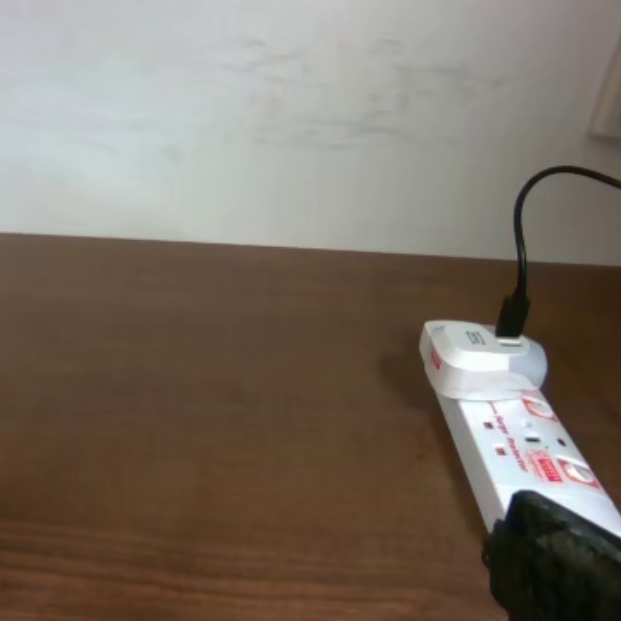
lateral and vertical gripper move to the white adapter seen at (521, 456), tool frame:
Right 15.8 centimetres, down 13.4 centimetres.
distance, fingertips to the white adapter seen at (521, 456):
27.4 centimetres.
